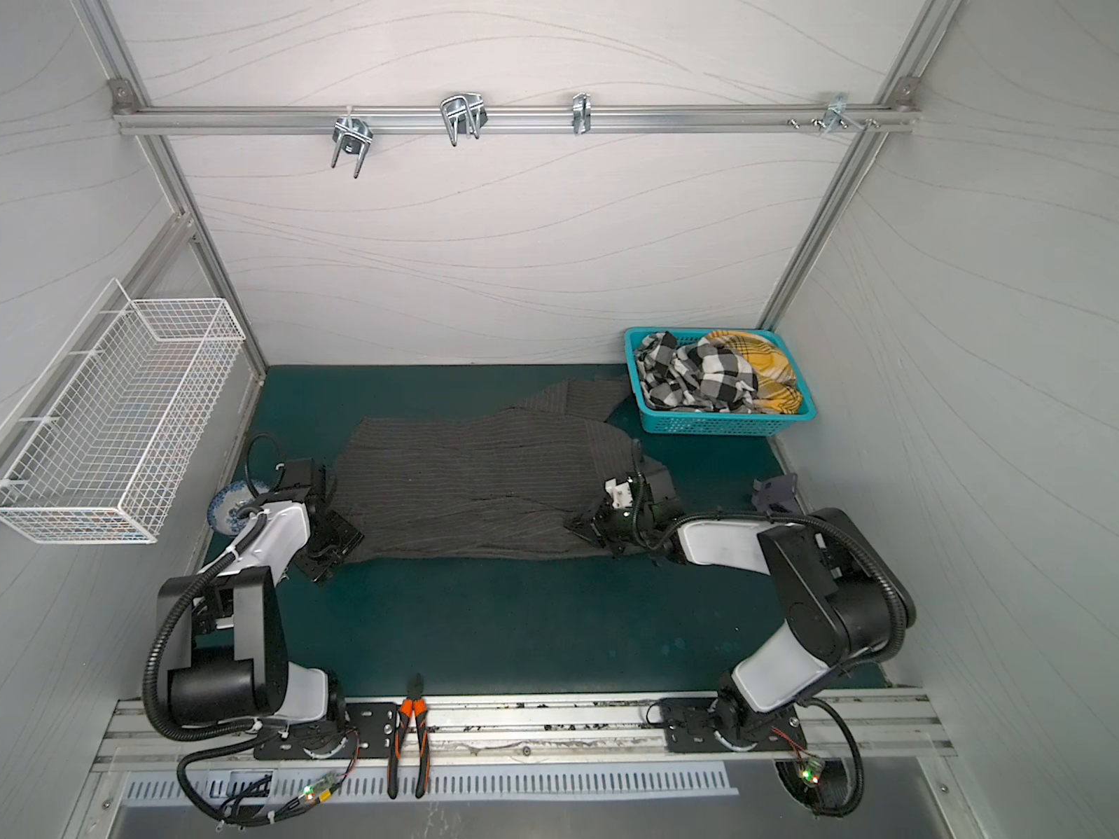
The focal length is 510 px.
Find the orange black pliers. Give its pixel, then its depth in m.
(414, 706), 0.763 m
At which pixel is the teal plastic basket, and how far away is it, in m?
(660, 420), 1.057 m
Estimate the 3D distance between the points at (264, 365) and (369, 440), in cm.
38.2
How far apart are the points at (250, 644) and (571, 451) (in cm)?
75.0
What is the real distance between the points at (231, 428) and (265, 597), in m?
0.84
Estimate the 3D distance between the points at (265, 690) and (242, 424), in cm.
87.7
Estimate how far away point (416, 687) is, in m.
0.79
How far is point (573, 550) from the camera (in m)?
0.92
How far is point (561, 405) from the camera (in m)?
1.15
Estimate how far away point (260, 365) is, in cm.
124.4
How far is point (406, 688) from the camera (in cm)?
78.7
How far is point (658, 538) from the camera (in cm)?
72.6
